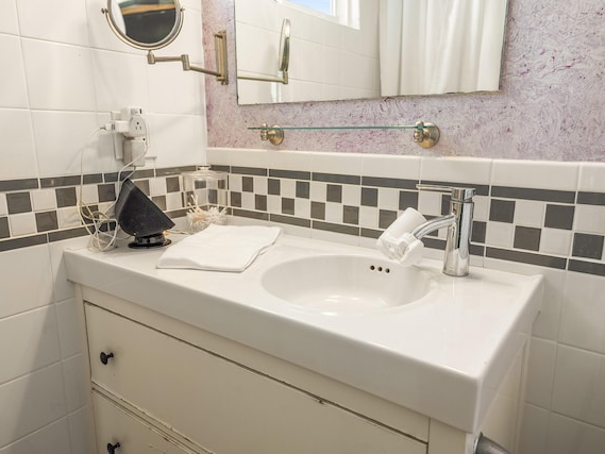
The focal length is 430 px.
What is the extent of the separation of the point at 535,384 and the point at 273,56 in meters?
1.03

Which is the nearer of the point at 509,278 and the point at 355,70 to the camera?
the point at 509,278

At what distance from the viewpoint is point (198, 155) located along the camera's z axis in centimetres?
138

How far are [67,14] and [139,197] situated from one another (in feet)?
1.53

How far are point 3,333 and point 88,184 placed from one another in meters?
0.40

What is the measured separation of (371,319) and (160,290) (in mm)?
452

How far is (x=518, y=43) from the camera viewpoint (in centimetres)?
83

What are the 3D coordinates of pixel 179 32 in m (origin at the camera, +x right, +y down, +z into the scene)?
(-0.34, -0.54, 1.19)

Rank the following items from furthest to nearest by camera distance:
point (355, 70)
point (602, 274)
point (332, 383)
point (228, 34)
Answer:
point (228, 34) → point (355, 70) → point (602, 274) → point (332, 383)

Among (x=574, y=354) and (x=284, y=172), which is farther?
(x=284, y=172)

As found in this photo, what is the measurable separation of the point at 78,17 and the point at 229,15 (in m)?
0.41

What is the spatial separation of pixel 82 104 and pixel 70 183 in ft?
0.66

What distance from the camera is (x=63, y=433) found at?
1.14 metres

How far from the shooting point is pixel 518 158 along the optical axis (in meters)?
0.86

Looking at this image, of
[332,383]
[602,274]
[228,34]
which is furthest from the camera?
[228,34]

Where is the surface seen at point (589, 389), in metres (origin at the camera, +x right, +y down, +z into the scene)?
(0.56, 0.32, 0.83)

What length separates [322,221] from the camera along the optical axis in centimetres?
116

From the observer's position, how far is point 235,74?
50.6 inches

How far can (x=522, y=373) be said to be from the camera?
875mm

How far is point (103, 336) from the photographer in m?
1.08

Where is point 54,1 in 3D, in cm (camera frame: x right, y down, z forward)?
(-58, -53, 100)

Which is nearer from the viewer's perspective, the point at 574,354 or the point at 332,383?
the point at 332,383

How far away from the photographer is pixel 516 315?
69cm
